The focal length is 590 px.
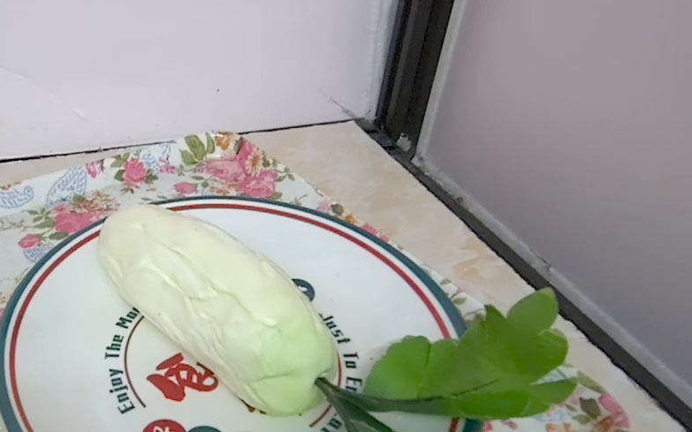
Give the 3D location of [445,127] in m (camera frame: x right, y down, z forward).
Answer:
(0.072, -0.065, 0.551)

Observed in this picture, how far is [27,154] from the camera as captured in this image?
452 millimetres

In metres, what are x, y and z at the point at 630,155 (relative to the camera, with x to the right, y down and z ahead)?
(0.153, -0.029, 0.420)

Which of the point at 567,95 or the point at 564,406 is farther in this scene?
the point at 567,95

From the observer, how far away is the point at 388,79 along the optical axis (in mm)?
577

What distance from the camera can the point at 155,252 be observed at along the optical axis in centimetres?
25.8

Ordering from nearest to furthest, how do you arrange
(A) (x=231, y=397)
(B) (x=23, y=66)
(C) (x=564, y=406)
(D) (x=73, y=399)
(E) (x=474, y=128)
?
(D) (x=73, y=399) < (A) (x=231, y=397) < (C) (x=564, y=406) < (B) (x=23, y=66) < (E) (x=474, y=128)

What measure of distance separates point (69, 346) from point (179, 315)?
55 millimetres

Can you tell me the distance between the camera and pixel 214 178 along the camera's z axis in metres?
0.42

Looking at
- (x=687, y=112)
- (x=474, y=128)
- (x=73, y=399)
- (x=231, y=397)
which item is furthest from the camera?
(x=474, y=128)

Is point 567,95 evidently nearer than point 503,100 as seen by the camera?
Yes

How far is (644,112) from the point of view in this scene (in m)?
0.41

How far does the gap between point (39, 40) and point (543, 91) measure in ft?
1.18

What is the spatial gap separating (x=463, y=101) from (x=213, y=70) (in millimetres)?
200

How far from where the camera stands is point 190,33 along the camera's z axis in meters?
0.49

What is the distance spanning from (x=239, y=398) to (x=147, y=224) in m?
0.09

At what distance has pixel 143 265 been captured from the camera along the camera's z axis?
0.26 m

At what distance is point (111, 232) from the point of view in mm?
278

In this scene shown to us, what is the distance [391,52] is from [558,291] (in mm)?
239

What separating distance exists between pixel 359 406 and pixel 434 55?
0.37m

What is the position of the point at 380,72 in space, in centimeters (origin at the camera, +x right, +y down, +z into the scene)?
(2.1, -11.8, 58.5)

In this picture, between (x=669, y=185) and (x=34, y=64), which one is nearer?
(x=669, y=185)

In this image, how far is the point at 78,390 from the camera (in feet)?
0.75
